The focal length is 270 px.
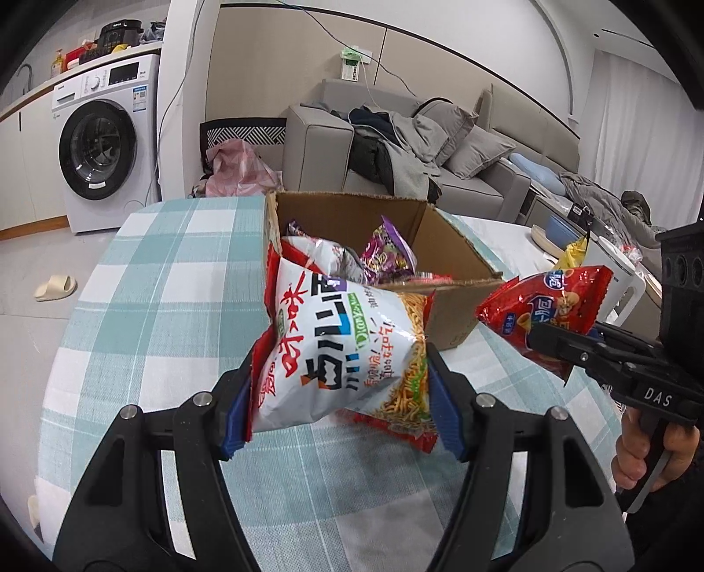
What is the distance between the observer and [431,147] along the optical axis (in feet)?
4.978

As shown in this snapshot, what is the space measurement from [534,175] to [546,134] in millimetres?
1096

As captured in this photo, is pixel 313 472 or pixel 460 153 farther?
pixel 460 153

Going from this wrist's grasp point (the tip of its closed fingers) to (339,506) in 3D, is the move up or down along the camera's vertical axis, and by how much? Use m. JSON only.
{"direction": "down", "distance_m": 0.168}

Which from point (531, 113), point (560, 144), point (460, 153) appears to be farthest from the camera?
point (560, 144)

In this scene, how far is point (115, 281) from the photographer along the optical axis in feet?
1.020

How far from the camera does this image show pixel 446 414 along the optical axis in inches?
3.03

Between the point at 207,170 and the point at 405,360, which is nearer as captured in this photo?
the point at 405,360

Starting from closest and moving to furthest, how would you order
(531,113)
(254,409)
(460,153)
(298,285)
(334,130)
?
(254,409)
(298,285)
(334,130)
(460,153)
(531,113)

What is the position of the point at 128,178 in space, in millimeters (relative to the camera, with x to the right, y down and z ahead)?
(-1301, -588, 1165)

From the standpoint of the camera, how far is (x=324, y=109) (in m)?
1.677

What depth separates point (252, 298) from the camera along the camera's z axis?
0.352m

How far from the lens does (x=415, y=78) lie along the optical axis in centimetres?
189.3

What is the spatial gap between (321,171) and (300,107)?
2.912 ft

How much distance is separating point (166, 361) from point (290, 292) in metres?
0.248

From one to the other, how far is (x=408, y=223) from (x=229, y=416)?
0.381m

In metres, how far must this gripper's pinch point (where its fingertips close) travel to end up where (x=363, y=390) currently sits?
0.036

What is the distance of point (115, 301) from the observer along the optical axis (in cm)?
28.5

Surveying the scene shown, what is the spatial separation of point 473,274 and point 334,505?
297 mm

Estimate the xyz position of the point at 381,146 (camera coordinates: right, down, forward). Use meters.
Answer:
(0.181, -0.640, 1.223)

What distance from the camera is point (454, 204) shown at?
5.131 feet

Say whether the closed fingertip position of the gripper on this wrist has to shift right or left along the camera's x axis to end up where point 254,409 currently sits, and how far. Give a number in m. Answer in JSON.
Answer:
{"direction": "left", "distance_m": 0.032}

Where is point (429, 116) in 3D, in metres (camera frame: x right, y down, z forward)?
(0.615, -1.156, 1.657)

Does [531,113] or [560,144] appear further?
[560,144]

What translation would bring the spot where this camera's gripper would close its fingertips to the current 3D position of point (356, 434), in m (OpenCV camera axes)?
(0.011, 0.124, 0.107)

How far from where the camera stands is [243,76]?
1632 millimetres

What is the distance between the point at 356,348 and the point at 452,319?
21.9cm
